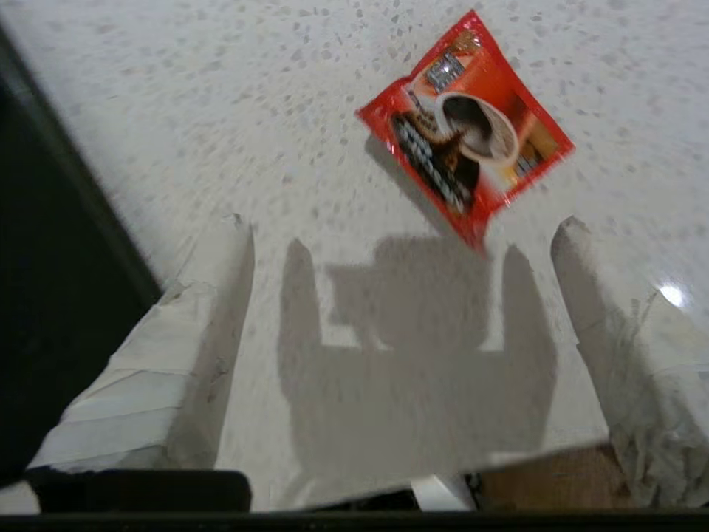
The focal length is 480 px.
depth to point (97,276) (inches) = 8.1
point (364,342) → point (74,167) length (inches) = 5.3
point (249,213) depth value (inches) = 7.6
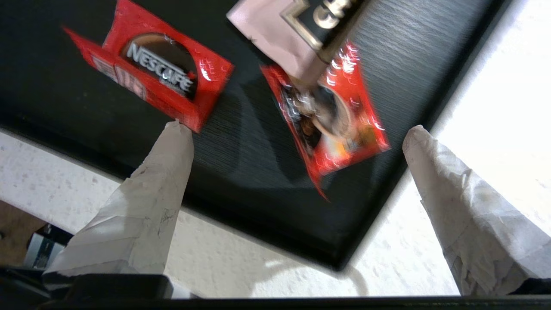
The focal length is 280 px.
depth to point (397,71) (inches) = 5.7
point (363,76) → point (464,216) length (inches) = 3.6
point (464,216) depth value (inches) = 3.0
